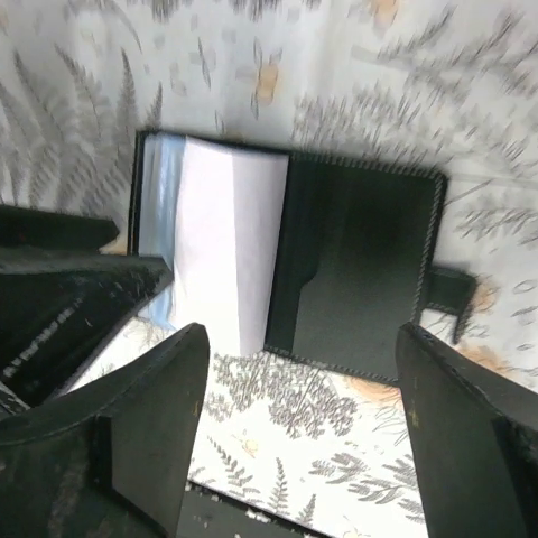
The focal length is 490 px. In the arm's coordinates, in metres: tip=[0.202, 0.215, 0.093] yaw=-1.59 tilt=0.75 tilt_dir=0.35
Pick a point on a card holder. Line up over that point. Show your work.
Card holder: at (356, 285)
Spot straight below the gripper: (360, 281)
Gap right in the picture ≈ -0.002 m
Gap up in the picture ≈ -0.001 m
Picture right, in the arm's axes = (cos(yaw), sin(yaw)) = (cos(-1.59), sin(-1.59)) = (-0.019, -1.000)
Picture up, in the arm's axes = (-sin(yaw), cos(yaw)) = (1.000, -0.019)
Move = gap right · picture right + gap up · picture up = -0.002 · (-0.019, -1.000) + (-0.001) · (1.000, -0.019) = (-0.001, 0.002) m
New position = tip + move = (0.202, 0.215) + (-0.001, 0.002) = (0.201, 0.217) m
Distance to move = √((-0.001)² + 0.002²) = 0.002 m
Already lined up (within 0.02 m)? 0.002 < 0.02, so yes
